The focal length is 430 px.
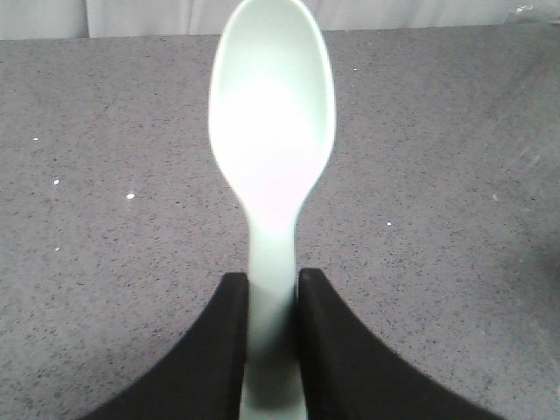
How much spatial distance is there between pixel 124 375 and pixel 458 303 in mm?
333

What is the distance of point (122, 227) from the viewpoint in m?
0.433

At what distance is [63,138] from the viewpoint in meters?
0.480

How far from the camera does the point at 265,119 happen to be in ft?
0.492

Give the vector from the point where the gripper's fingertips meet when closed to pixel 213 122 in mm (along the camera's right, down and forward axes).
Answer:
(-18, -52, 15)

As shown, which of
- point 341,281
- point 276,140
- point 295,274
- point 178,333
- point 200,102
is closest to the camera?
point 295,274

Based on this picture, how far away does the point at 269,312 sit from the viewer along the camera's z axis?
4.40 inches

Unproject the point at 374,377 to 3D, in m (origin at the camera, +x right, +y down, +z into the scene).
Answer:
(0.017, 0.030, 0.070)

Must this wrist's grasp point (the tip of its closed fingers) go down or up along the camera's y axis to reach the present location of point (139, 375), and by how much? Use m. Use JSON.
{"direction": "down", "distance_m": 0.121}

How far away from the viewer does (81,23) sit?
22.10 inches

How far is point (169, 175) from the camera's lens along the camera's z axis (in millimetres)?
480

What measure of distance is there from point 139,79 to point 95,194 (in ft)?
0.595

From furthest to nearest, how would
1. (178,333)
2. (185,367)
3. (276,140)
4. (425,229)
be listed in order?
(425,229)
(178,333)
(276,140)
(185,367)

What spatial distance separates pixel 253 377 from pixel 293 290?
0.025 meters

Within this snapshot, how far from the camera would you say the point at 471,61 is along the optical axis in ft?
2.384

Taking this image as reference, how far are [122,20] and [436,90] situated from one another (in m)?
0.459

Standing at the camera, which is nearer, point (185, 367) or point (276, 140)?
point (185, 367)

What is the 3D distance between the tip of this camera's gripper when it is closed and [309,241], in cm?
35.0

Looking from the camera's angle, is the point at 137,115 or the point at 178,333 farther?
the point at 137,115

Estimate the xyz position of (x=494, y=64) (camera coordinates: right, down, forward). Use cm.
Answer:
(37.8, -21.6, 73.6)

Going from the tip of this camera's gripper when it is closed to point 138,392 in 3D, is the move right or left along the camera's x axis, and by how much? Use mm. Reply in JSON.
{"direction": "left", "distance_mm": 20}

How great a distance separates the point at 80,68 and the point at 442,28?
598 mm

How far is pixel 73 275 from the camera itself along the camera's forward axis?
0.397 meters

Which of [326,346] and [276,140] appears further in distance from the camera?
[276,140]

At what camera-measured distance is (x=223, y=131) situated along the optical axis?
138 mm

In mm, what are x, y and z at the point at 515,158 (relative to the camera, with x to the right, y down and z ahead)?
(340, -47, 607)

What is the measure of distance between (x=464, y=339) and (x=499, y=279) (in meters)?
0.092
